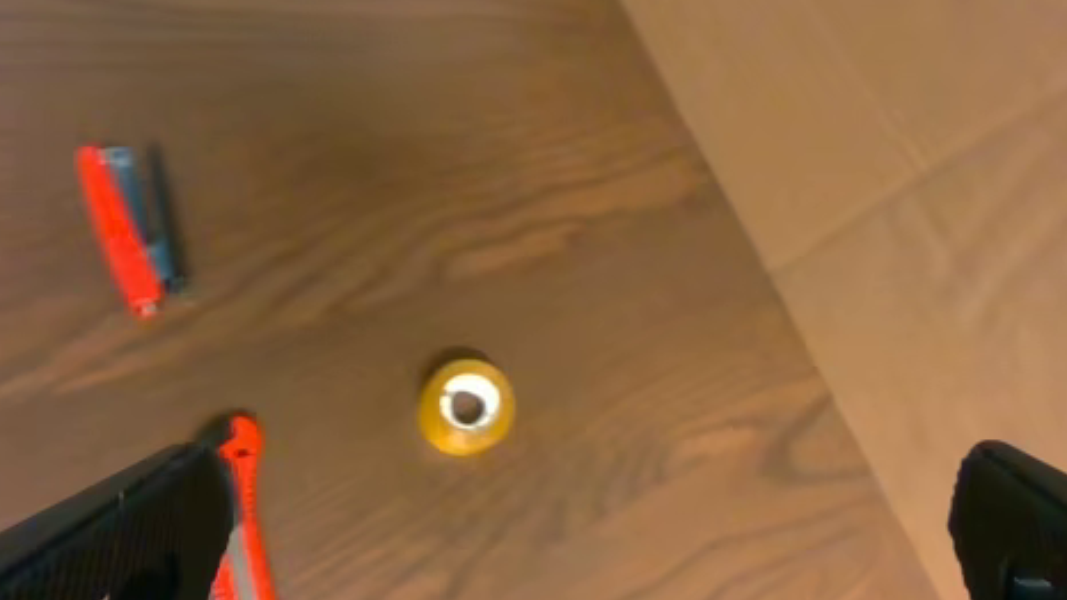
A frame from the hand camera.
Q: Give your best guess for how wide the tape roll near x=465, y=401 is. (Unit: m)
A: around 0.06 meters
